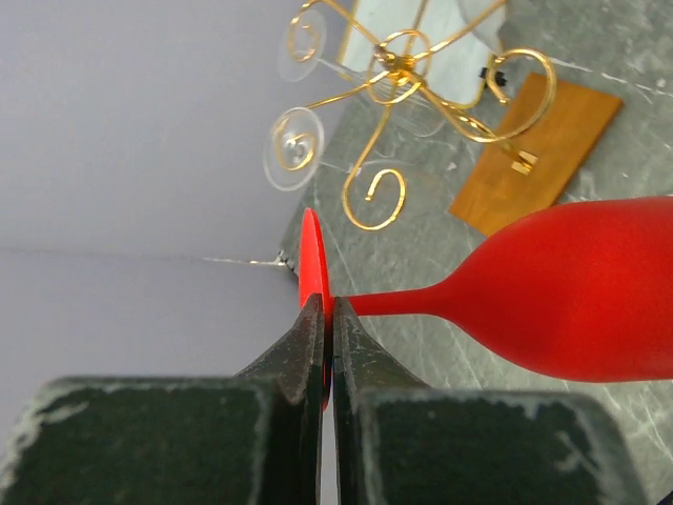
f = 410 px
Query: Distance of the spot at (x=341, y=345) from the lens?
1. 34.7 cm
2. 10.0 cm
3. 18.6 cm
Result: 2
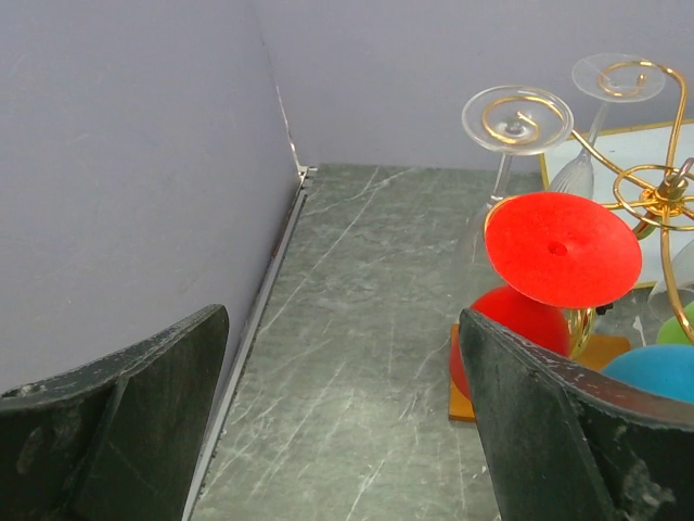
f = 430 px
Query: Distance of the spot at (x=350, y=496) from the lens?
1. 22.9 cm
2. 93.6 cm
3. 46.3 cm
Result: 3
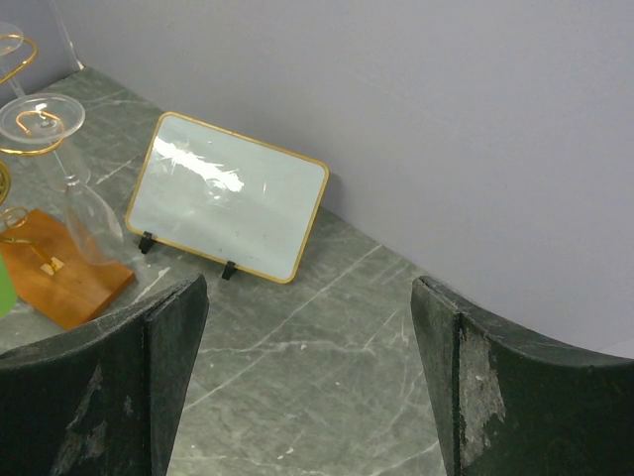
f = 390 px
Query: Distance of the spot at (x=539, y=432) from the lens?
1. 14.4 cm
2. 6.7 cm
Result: 2
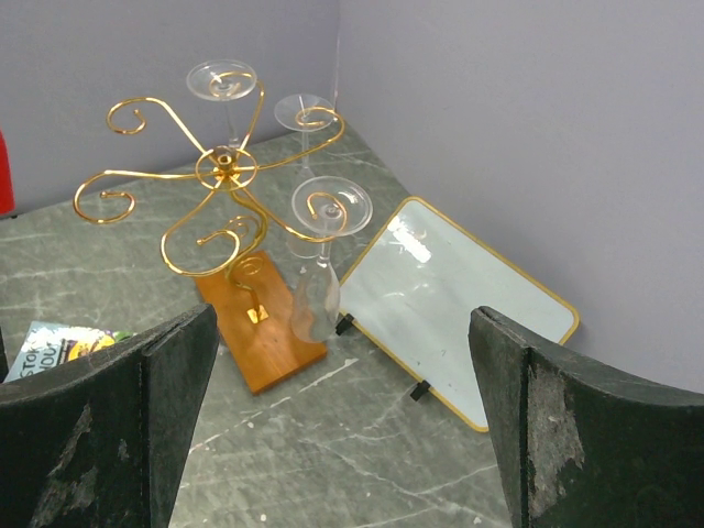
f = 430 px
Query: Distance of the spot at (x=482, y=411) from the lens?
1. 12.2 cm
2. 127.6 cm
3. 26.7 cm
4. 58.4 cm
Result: 4
